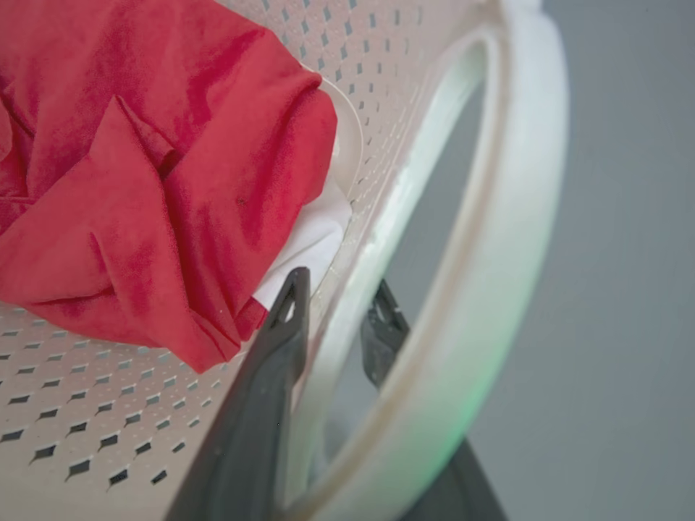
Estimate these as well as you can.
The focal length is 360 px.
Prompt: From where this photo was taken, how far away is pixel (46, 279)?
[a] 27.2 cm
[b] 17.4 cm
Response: b

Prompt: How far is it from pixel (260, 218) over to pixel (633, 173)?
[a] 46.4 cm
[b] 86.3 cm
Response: a

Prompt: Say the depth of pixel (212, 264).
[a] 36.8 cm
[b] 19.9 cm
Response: b

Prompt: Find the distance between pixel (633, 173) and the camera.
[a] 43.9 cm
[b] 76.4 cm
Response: a

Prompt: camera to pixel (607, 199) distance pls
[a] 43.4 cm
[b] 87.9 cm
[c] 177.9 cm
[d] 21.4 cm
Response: a

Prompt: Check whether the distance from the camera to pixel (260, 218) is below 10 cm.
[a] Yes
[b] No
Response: b

